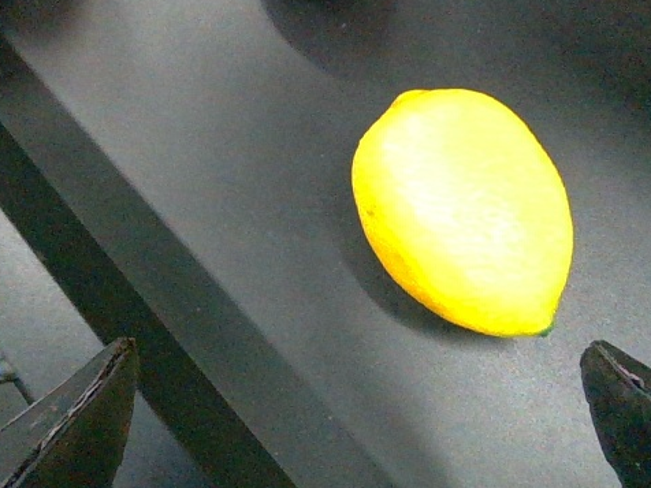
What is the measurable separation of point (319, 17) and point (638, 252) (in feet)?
0.530

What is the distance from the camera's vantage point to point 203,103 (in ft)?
0.775

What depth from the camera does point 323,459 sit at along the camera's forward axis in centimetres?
19.1

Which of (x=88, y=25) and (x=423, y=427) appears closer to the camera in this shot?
(x=423, y=427)

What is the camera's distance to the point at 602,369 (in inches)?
3.75

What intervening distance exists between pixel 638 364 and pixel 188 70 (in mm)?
212

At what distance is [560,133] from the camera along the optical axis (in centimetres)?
21.7

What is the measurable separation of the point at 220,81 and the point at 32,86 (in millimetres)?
88

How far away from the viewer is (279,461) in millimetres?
192

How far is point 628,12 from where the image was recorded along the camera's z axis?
226mm

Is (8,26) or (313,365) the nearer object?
(313,365)

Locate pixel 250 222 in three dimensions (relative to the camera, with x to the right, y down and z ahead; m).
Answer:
(-0.030, -0.009, 0.219)

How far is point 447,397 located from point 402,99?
4.12 inches

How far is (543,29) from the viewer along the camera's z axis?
228mm

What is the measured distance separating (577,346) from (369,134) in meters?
0.106

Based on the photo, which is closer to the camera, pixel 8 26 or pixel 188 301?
pixel 188 301

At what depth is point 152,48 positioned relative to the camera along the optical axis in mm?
245

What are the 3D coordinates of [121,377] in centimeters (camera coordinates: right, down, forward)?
(-3.4, 2.3, 9.1)

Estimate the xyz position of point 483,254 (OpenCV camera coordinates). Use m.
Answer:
(0.044, 0.003, 0.152)

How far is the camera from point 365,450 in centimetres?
19.2

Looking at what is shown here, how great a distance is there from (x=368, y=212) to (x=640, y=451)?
0.102 meters
